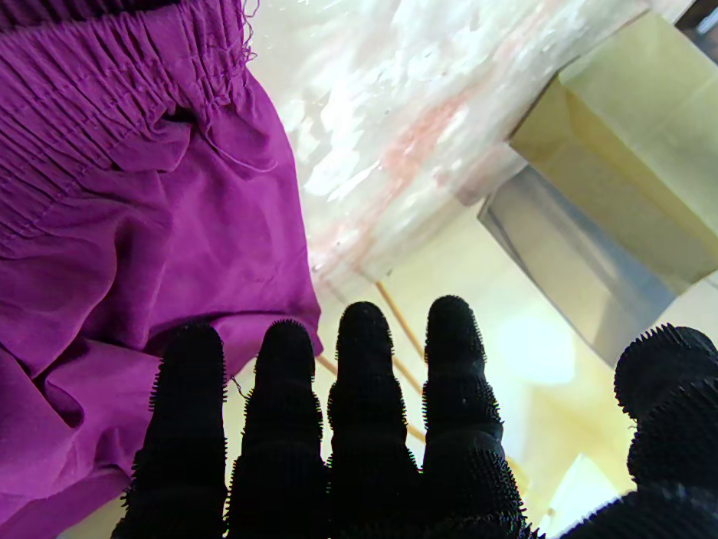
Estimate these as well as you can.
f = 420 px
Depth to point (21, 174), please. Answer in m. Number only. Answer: 0.100
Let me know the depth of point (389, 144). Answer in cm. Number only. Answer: 27.2
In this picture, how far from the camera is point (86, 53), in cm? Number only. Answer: 8.5
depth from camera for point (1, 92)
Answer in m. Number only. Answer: 0.085
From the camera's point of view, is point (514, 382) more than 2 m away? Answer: no
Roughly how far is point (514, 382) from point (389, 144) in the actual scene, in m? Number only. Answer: 0.564
